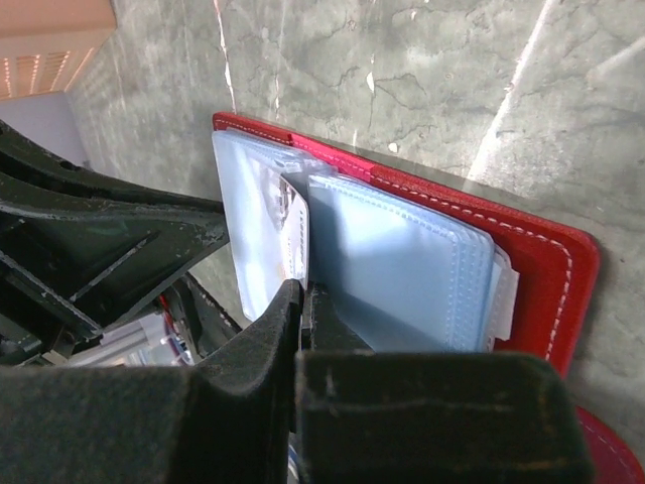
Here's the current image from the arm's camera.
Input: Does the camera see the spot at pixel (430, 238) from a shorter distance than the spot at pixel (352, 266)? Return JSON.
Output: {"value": true}
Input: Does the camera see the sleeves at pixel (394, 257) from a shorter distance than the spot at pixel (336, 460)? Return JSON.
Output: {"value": false}
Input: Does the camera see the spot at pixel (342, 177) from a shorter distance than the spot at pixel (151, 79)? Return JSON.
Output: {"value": true}
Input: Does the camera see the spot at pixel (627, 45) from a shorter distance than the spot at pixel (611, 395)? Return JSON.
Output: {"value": true}
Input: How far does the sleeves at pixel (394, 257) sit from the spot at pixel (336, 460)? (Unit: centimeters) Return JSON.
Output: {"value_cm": 8.5}
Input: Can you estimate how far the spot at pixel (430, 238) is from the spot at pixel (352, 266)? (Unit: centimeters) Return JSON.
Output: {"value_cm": 3.4}
